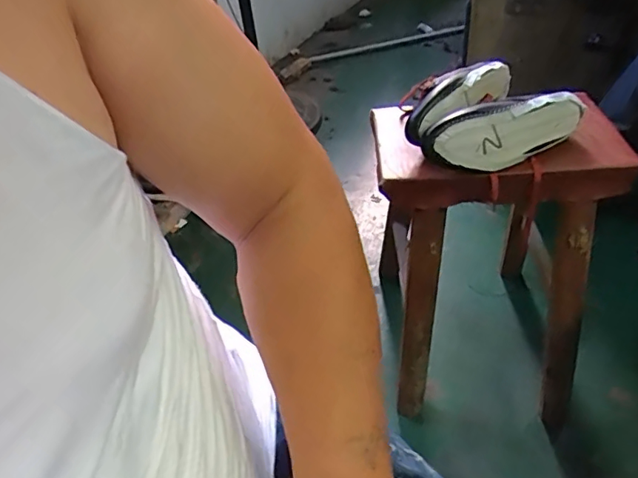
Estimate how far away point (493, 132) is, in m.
0.71
